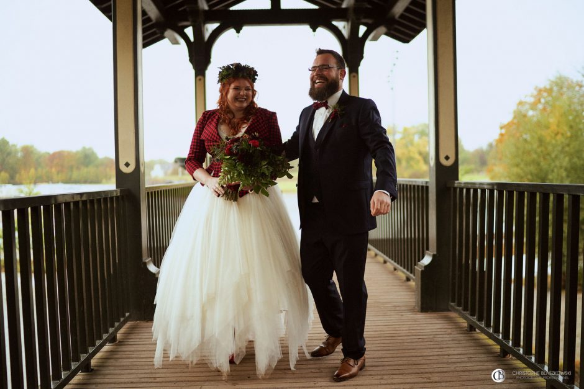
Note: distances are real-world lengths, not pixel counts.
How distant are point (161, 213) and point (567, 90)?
17336 millimetres

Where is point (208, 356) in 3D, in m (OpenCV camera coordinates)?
(-0.47, 0.92, 2.58)

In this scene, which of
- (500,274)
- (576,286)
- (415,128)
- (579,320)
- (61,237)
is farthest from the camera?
(415,128)

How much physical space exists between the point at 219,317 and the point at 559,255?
1685 millimetres

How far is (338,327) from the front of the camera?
9.10 feet

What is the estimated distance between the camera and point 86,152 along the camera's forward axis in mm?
16578

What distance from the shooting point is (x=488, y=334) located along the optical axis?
9.42ft

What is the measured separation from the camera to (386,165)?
7.50ft

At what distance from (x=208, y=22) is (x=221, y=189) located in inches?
205

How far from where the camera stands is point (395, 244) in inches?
218

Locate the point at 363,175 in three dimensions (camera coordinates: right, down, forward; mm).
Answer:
(381, -100, 2451)

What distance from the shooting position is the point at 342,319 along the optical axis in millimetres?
2668

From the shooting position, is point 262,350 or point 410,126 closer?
point 262,350

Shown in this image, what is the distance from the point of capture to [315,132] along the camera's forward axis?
254 centimetres

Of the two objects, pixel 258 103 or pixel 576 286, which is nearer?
pixel 576 286

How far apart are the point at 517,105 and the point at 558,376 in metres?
18.8

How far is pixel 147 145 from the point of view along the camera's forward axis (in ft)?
23.2

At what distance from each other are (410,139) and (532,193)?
94.5 ft

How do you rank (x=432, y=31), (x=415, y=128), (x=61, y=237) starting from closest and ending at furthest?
(x=61, y=237) → (x=432, y=31) → (x=415, y=128)

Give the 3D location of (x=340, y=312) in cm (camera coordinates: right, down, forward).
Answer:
(29, 71, 274)

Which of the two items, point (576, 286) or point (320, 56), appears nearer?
point (576, 286)

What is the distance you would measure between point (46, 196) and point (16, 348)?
681 millimetres

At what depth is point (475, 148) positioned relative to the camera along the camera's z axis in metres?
23.2
